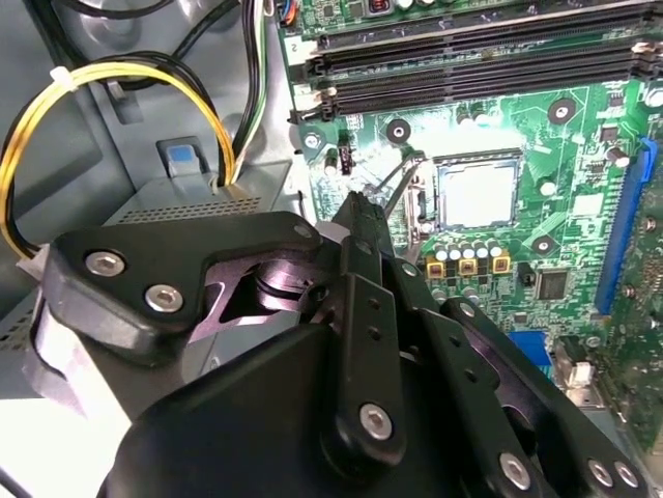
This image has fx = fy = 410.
Estimate the cpu located at [479, 193]'s real width, not how big it looks in the image. Use cm. Return JSON.
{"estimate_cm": 4}
Estimate how far the cpu located at [479, 193] lies from the thin metal socket lever located at [402, 188] in the physical scene. Use cm. Return JSON.
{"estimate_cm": 4}
